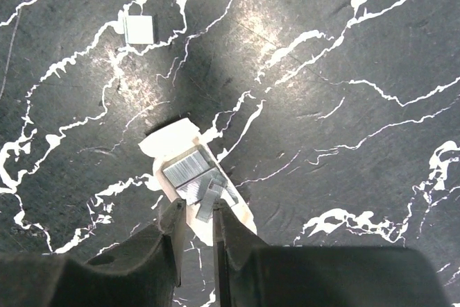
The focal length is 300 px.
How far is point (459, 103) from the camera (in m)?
0.152
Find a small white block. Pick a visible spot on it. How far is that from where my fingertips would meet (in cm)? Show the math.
Where the fingertips would meet: pixel (197, 204), depth ≈ 14.9 cm
Small white block: pixel (138, 25), depth ≈ 13.2 cm
Forward = object depth − fingertip depth = 13.2 − 14.9 = -1.7 cm
Right of the fingertips ≈ -2.5 cm
Down from the fingertips ≈ -8.1 cm
Distance = √(forward² + right² + down²) = √((-1.7)² + (-2.5)² + (-8.1)²) = 8.6 cm
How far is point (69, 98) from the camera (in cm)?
14.5
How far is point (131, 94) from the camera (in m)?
0.146
